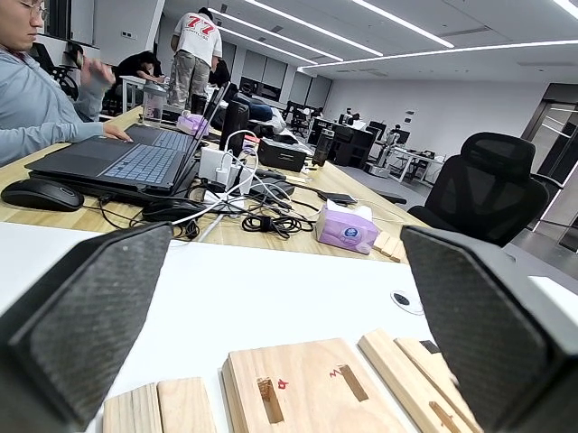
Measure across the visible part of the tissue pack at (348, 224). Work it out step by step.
Actual span ~ 9.2 cm
Opposite edges: (342, 247), (352, 211)
Span in pixels = sqrt((352 - 342)**2 + (247 - 211)**2) = 37 px
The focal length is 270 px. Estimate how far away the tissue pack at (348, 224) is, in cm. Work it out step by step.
Depth = focal length * actual span / span in pixels = 270 * 9.2 / 37 = 67.1 cm
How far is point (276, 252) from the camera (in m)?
0.527
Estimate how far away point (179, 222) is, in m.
0.462
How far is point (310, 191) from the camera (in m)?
1.006
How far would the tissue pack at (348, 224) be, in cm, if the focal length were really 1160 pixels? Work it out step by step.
Depth = focal length * actual span / span in pixels = 1160 * 9.2 / 37 = 288.4 cm
